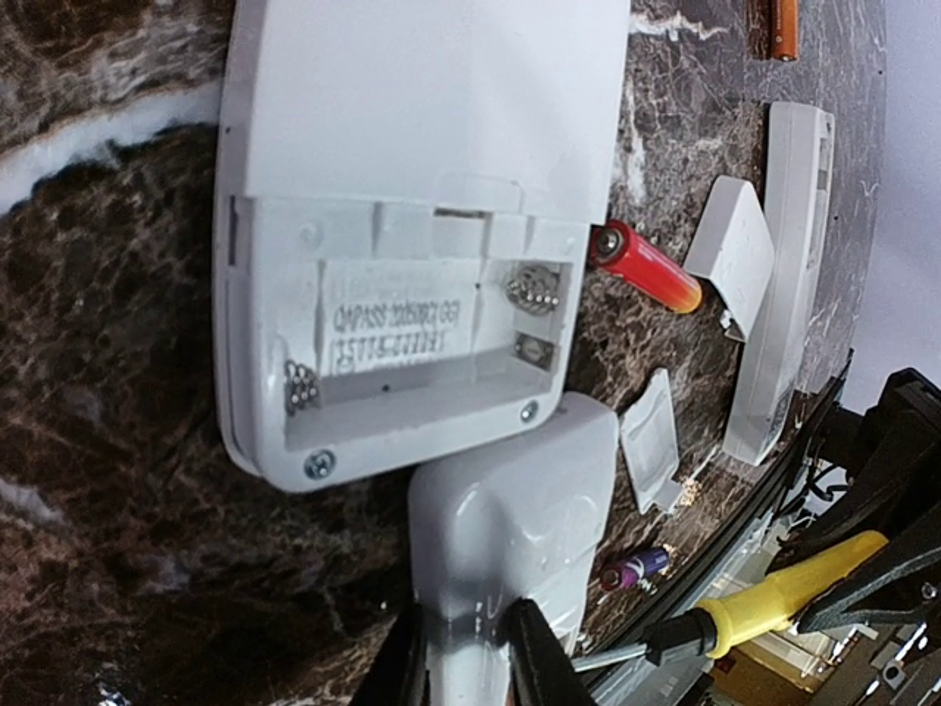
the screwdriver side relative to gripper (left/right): right
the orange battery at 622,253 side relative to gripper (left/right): right
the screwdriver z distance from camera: 112 mm
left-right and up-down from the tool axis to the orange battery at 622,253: 29 mm right, 67 mm up
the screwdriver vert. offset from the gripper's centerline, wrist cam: 26 mm down
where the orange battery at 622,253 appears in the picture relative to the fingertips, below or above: above
